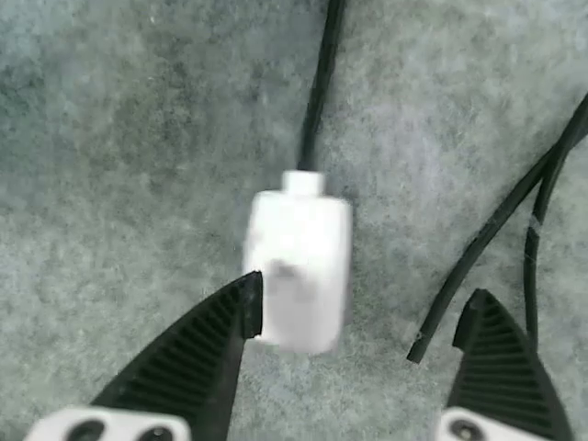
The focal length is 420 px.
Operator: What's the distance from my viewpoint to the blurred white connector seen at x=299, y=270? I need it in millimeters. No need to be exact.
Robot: 145
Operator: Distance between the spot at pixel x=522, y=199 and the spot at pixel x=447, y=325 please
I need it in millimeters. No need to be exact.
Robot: 56
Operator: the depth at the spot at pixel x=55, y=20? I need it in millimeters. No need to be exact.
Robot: 132
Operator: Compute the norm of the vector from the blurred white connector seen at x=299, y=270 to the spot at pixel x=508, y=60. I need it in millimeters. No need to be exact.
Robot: 103
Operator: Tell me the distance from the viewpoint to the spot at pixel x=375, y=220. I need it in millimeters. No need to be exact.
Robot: 156
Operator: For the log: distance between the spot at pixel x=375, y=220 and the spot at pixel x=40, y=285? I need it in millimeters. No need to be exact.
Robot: 125
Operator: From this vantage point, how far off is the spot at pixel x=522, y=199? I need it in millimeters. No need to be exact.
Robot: 155
